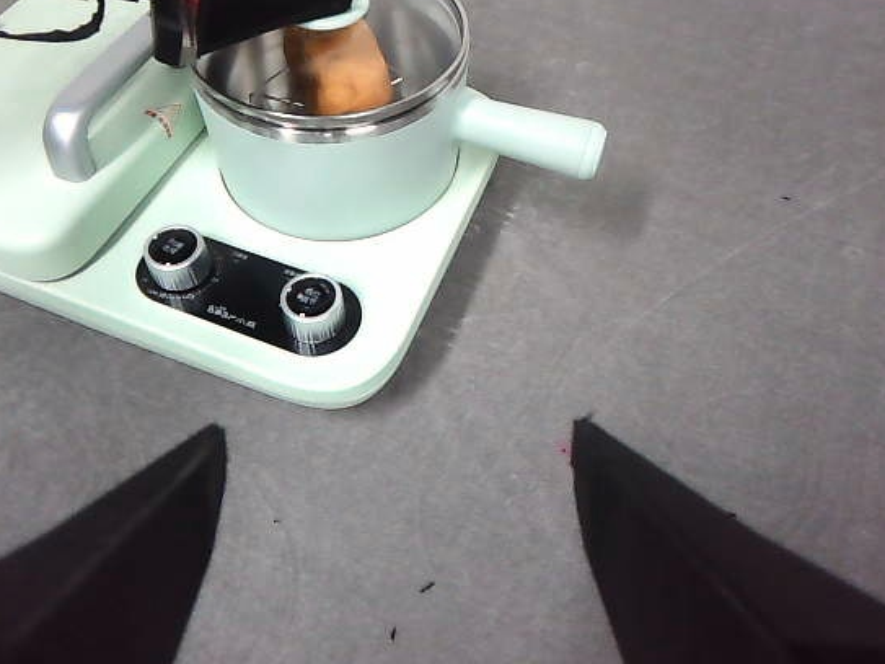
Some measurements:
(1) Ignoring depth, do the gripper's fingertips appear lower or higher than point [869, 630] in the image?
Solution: higher
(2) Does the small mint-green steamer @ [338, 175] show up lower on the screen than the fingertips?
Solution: no
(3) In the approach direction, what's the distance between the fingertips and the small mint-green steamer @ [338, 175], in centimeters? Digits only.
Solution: 27.4
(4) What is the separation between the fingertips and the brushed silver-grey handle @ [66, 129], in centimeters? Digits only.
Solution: 34.2
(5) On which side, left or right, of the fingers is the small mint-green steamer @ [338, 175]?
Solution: left
